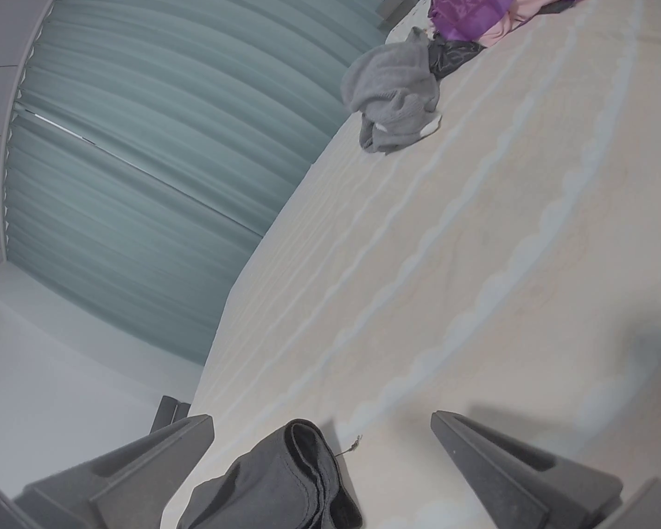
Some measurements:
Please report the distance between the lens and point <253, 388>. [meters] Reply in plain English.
It's about 0.316 m away.
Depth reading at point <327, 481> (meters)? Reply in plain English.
Maybe 0.111 m.
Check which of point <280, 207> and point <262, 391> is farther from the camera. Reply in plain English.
Point <280, 207>.
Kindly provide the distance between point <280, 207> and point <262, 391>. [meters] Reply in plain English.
Best guess: 1.375 m.
